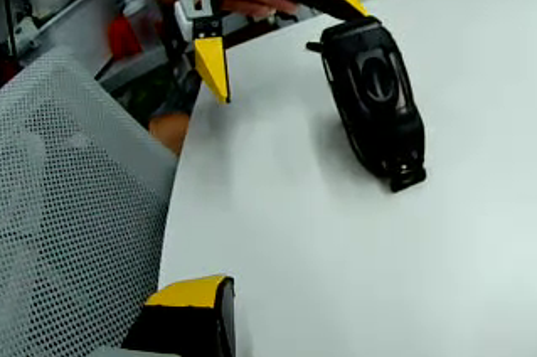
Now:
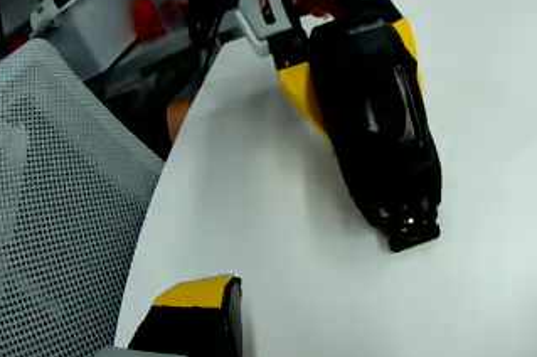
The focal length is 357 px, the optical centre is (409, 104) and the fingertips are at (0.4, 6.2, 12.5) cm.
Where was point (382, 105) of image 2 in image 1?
[385, 80]
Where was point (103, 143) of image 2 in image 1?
[122, 143]
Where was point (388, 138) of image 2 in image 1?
[387, 106]
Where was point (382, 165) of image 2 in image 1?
[385, 128]
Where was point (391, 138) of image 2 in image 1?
[389, 106]
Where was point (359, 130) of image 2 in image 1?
[367, 103]
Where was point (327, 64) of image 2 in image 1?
[338, 58]
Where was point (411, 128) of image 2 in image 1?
[402, 99]
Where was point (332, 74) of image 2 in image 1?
[343, 65]
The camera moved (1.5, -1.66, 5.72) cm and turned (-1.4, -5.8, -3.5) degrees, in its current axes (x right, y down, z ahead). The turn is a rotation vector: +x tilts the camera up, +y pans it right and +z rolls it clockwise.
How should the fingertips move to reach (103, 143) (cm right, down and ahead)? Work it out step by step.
Same point in image 1: (122, 143)
Lens distortion: too large to triangulate
Depth by eye ≈ 20.1 cm
Right of the camera ≈ -23.9 cm
Down from the camera ≈ 3.0 cm
Offset = (right, down, depth) − fingertips = (-23.9, 3.0, 20.1) − (0.4, 6.2, 12.5) = (-24.3, -3.2, 7.6) cm
Between the fingers? no
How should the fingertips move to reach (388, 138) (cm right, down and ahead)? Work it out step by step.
Same point in image 1: (387, 106)
Lens distortion: small
With the camera's turn undone = (387, 106) rotated by (1.4, 5.8, 3.5) degrees = (423, 97)
Parallax in y = 97 − 138 = -41 px
Pixels from centre = 97 − 104 = -7 px
Depth = (focal length × move down − pixels from centre × move ahead) / parallax = (357 × (-1.66) − (-7) × 5.72) / (-41) = (-592.62 − (-40.04)) / (-41) = -552.58 / (-41) = 13.5 cm
Right of the camera = (x − centre x) × depth / focal length = (388 − 409) × 13.5 / 357 = -0.8 cm
Down from the camera = (y − centre y) × depth / focal length = (138 − 104) × 13.5 / 357 = 1.3 cm
Offset = (right, down, depth) − fingertips = (-0.8, 1.3, 13.5) − (0.4, 6.2, 12.5) = (-1.2, -4.9, 1.0) cm
Between the fingers? no
